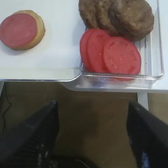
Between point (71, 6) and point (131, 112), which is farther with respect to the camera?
point (71, 6)

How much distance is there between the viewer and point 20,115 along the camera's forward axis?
1.140 meters

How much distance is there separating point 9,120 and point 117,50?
1.039 meters

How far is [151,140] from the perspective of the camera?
79 mm

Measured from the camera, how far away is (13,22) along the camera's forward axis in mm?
362

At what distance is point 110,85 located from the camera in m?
0.306

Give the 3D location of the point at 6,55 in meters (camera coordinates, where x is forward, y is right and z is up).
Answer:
(0.362, -0.159, 0.060)

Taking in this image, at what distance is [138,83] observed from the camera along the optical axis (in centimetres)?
30.5

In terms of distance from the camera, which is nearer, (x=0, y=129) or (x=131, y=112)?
(x=131, y=112)

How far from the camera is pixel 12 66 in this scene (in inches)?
13.73

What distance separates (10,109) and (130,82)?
1.047 m

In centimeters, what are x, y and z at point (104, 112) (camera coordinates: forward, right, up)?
(108.0, 13.2, -17.8)

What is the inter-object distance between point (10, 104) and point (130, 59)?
1059mm

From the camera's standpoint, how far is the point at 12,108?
116.6cm

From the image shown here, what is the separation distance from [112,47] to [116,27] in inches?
1.72

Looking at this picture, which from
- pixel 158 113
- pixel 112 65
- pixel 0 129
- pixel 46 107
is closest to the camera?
pixel 46 107

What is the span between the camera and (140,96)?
1.075 metres
